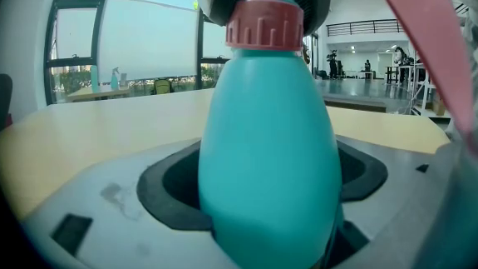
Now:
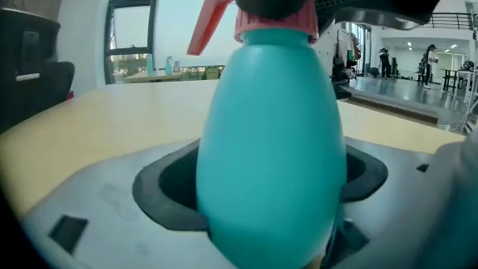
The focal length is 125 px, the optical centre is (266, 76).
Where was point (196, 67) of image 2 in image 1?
[144, 79]
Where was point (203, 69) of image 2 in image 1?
[151, 82]
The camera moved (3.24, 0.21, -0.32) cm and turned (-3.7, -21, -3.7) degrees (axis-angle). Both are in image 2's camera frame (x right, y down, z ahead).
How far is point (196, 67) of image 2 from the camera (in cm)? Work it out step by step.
Match in image 1: (144, 79)
Lens distortion: too large to triangulate
Depth: about 218.8 cm
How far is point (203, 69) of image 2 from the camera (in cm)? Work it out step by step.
Match in image 1: (151, 82)
Lens distortion: too large to triangulate
Depth: about 224.8 cm
